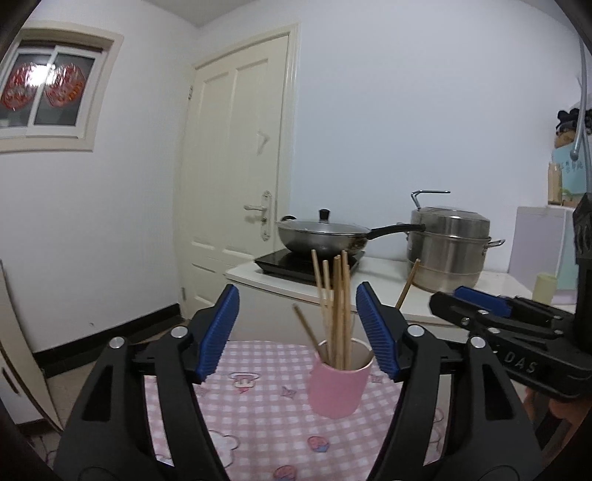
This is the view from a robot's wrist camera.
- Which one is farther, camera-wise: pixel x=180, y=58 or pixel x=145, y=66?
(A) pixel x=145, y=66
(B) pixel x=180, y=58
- B
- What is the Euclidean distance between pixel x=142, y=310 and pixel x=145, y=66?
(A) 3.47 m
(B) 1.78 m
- B
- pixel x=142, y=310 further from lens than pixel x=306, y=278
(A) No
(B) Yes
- B
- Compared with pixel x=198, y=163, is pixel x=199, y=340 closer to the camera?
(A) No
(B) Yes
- B
